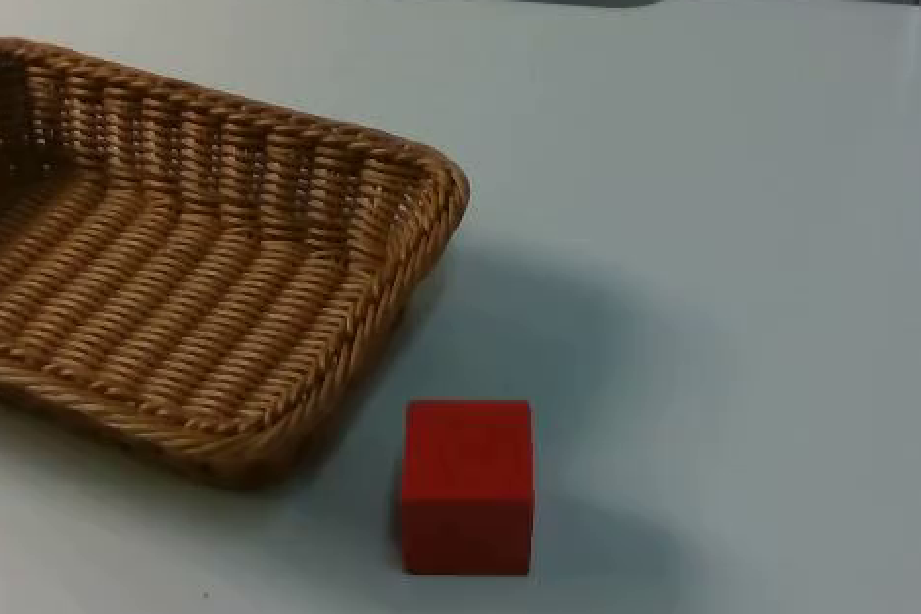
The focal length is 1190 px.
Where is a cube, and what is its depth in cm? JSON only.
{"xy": [469, 483], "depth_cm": 43.9}
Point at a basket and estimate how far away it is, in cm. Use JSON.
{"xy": [163, 263], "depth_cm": 60.0}
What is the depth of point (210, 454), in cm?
45.5
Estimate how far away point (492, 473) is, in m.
0.44
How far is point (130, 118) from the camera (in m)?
0.61
